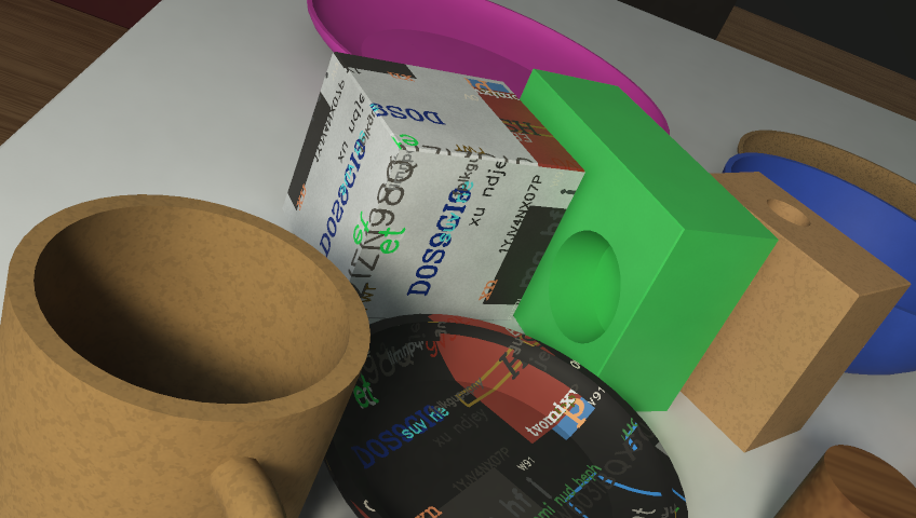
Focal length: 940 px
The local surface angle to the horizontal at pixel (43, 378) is 90 degrees.
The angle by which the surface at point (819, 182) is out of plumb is 7 degrees.
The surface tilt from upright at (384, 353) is 46 degrees.
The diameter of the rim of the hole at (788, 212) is 2 centimeters.
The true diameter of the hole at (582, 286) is 4 centimeters.
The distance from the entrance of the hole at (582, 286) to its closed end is 2 centimeters.
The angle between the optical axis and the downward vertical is 61 degrees.
